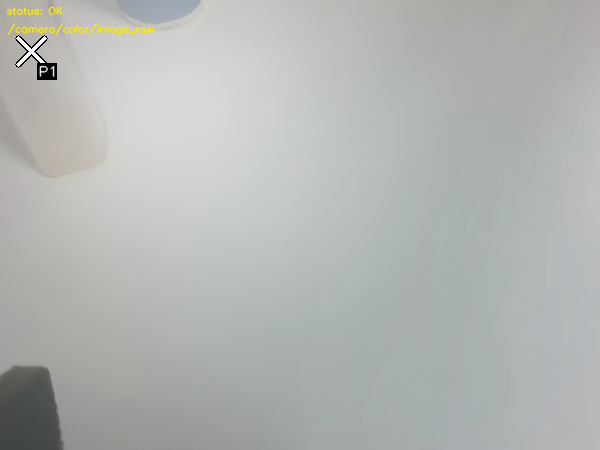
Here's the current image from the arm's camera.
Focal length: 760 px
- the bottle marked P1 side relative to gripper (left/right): Left.
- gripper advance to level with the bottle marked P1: 25.8 cm.
